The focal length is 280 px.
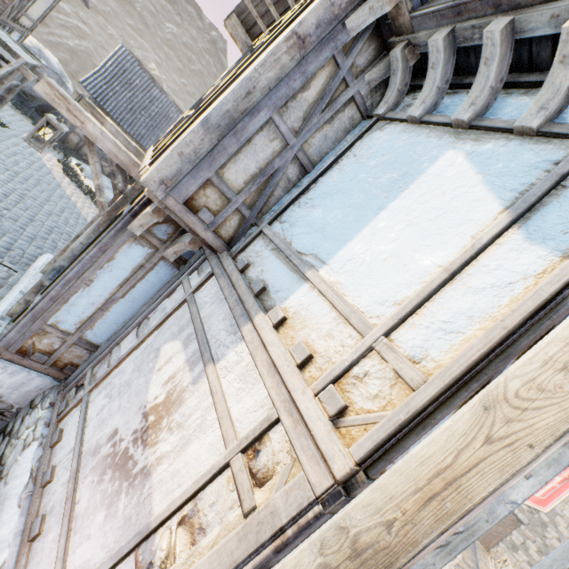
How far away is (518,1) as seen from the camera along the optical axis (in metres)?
1.99

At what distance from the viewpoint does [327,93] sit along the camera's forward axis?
120 inches

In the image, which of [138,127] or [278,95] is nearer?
[278,95]

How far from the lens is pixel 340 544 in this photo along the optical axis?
1188mm

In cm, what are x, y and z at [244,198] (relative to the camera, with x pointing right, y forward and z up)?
(-46, 325, 98)

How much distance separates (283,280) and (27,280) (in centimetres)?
508

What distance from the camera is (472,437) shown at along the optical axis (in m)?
1.14

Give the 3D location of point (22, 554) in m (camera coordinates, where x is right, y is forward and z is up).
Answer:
(-2.32, 2.52, -2.39)

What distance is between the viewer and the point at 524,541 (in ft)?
76.2

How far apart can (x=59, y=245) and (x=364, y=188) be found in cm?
919

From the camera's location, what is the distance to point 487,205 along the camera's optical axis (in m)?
1.87

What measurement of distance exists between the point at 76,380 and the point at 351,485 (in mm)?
3952

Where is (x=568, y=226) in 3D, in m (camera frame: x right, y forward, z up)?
(1.53, 1.53, 0.31)

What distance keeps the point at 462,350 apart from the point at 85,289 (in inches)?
163

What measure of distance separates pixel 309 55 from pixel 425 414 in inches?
129

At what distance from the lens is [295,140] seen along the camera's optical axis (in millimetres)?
3168

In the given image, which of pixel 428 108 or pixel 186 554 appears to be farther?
pixel 428 108

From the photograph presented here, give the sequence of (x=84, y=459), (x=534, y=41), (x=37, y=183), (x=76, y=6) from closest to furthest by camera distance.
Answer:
(x=534, y=41) < (x=84, y=459) < (x=37, y=183) < (x=76, y=6)

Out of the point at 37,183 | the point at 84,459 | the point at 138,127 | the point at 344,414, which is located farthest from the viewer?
the point at 138,127

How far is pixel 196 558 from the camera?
1.67 metres

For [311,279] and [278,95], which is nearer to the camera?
[311,279]

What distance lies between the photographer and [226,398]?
223cm

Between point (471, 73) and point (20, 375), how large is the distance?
6.15 meters
